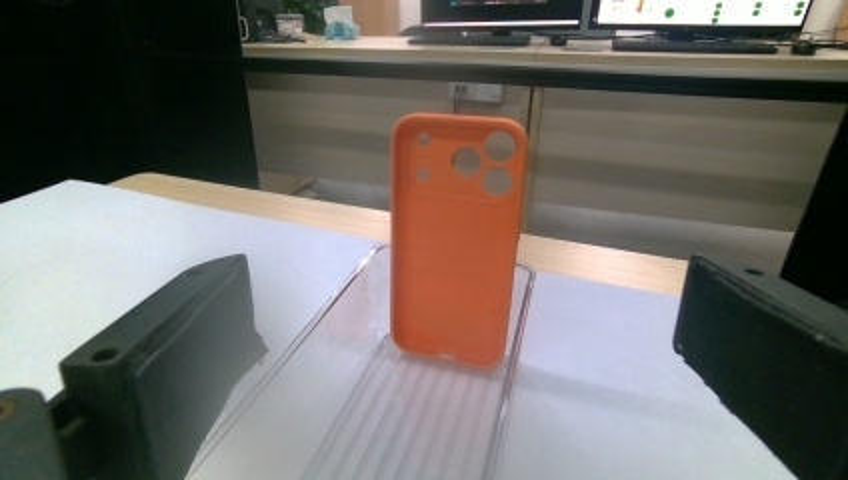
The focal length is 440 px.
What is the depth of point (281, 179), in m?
2.114
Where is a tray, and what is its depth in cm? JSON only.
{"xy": [361, 411], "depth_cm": 25.1}
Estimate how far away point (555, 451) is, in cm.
22.8
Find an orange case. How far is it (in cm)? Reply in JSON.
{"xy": [455, 219], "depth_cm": 25.4}
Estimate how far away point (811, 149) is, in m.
1.197
